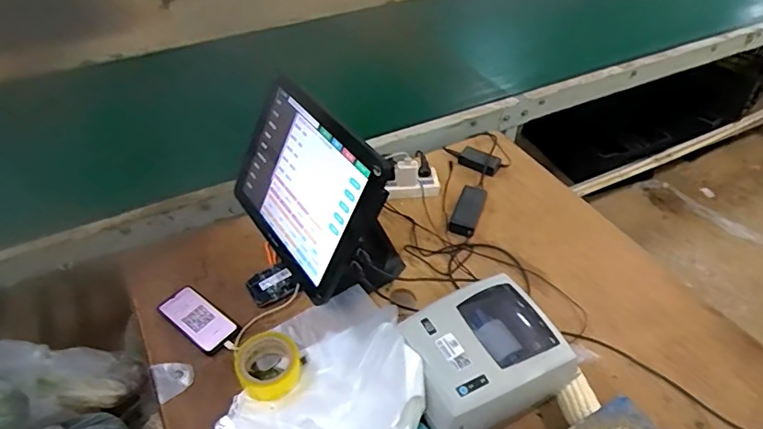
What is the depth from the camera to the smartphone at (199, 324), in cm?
98.2
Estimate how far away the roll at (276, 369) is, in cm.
89.4
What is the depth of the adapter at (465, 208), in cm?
118.0
